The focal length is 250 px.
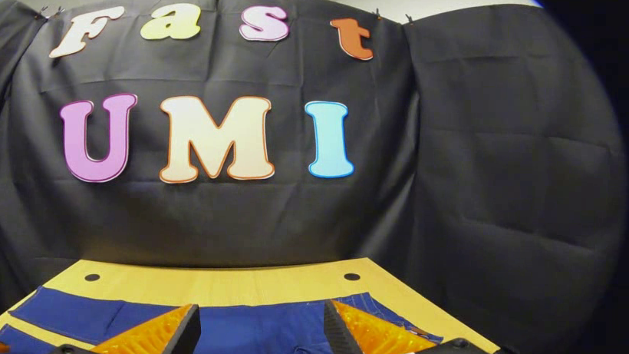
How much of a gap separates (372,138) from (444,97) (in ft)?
1.380

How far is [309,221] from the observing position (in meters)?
0.768

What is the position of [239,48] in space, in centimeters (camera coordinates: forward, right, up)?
(69.8, -22.4, 50.2)

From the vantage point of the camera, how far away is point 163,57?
0.579 metres

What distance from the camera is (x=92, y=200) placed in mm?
496

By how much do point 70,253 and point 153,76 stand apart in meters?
0.728

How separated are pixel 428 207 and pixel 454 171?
0.206 m

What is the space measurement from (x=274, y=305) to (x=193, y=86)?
71.8 cm

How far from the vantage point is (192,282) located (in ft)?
1.782

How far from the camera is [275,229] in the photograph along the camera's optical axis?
728mm

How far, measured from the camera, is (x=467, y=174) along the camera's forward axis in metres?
0.789

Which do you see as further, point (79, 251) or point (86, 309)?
point (79, 251)

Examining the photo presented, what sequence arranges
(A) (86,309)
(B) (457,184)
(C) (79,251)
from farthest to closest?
(B) (457,184) > (C) (79,251) > (A) (86,309)

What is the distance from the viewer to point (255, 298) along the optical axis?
1.686ft

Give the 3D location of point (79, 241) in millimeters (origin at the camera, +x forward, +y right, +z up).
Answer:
(477, -735, -220)

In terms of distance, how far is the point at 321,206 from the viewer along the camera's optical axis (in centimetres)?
78.4

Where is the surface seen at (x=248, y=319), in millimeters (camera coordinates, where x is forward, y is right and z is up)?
(410, -123, -331)

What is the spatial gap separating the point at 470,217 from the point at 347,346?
0.884m

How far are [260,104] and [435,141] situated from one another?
0.710 m

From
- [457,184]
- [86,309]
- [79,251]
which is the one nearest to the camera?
[86,309]

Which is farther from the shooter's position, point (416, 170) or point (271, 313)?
point (416, 170)

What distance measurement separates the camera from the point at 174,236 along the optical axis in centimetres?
61.4

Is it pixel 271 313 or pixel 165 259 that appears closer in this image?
pixel 271 313
